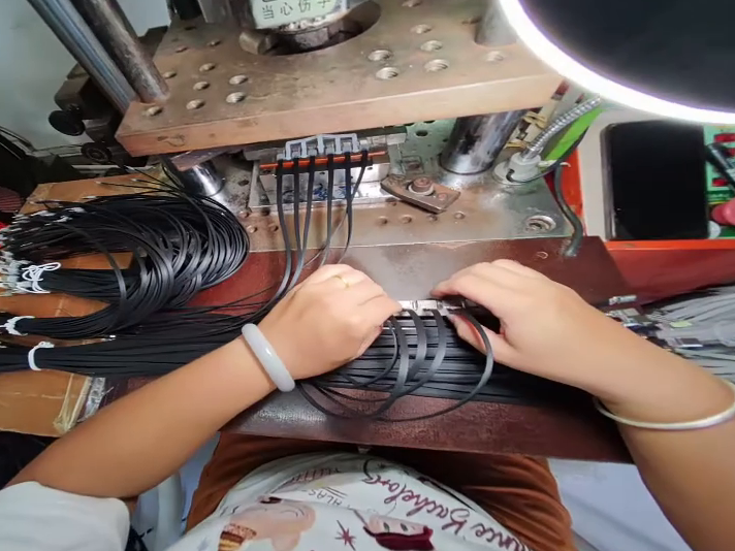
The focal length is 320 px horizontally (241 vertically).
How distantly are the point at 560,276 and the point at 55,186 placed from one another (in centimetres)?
64.6

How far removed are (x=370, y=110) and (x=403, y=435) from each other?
0.298m

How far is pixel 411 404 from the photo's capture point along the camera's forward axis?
0.284 metres

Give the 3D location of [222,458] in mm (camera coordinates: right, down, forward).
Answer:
(-189, 323, 400)

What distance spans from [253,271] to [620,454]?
33.4 centimetres

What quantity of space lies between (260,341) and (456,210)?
0.276 m

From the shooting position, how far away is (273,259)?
34.1 cm

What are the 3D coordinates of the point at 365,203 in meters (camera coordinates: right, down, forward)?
(-0.006, -0.108, 0.383)

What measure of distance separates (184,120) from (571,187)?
1.283ft

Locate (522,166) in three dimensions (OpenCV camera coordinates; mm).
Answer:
(146, -145, 384)

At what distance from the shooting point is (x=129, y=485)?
0.190 meters

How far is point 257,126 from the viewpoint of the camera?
18.3 centimetres

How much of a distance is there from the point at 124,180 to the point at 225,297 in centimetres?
28.7

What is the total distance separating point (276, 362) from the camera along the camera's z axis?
0.704 feet

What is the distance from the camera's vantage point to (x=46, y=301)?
28.9 centimetres

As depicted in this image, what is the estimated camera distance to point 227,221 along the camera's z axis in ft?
1.102

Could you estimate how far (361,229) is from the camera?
0.369 metres

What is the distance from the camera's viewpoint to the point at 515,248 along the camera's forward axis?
0.361m

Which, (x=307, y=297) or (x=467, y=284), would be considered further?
(x=467, y=284)
